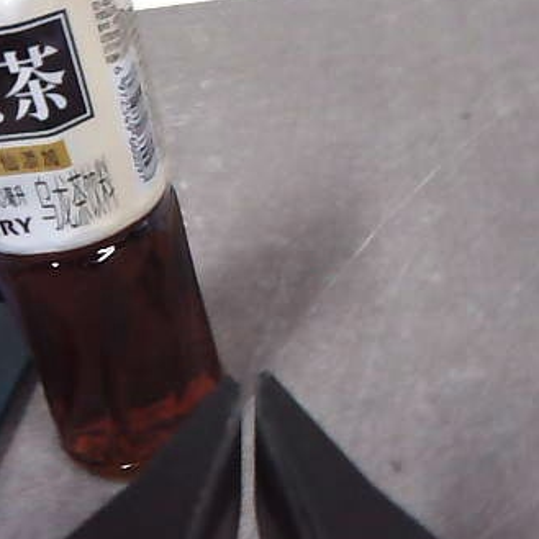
Tool tip moves 2.8 cm along its heading. Still short of the bottle seen at (4, 7) afterwards?
A) No
B) Yes
=> B
Figure out whether the bottle seen at (4, 7) lies left or right of the hand.
A) right
B) left
=> B
Tell me whether the bottle seen at (4, 7) is above or below the gripper axis in the wrist view, and how far.
A) down by 5.7 cm
B) up by 5.7 cm
=> B
